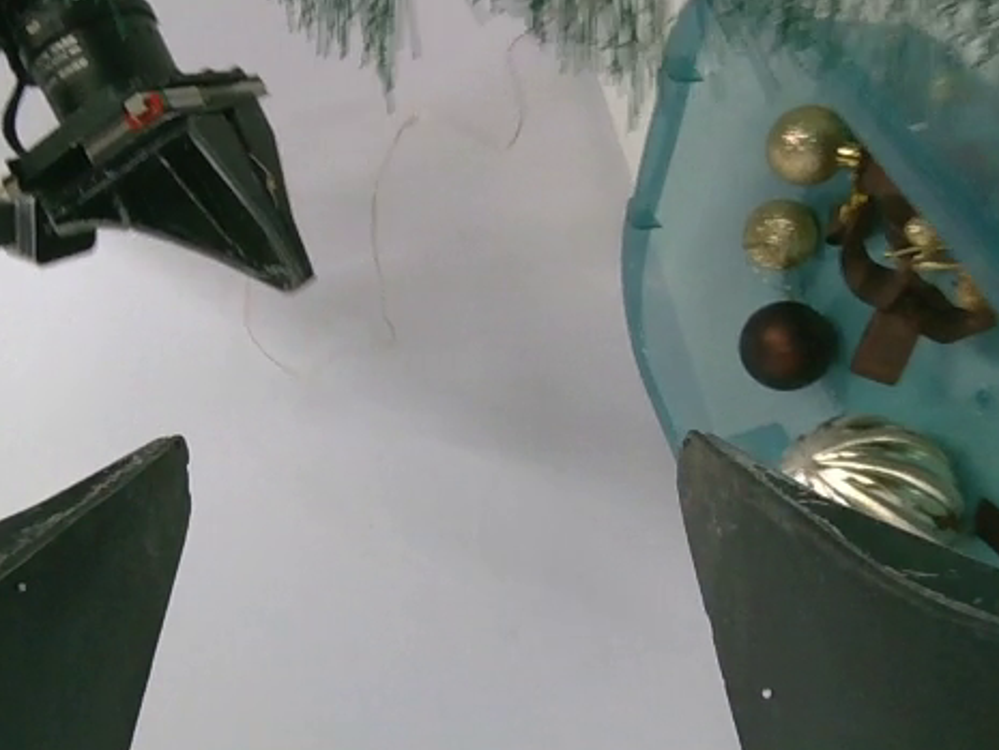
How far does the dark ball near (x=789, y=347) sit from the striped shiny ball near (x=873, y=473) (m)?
approx. 0.098 m

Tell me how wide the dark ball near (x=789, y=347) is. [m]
approx. 0.047 m

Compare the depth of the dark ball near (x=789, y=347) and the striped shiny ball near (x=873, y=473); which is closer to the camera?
the striped shiny ball

